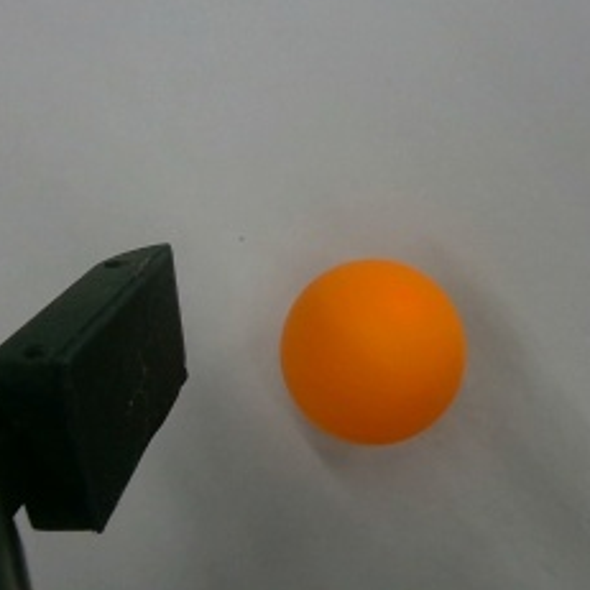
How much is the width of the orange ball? 39mm.
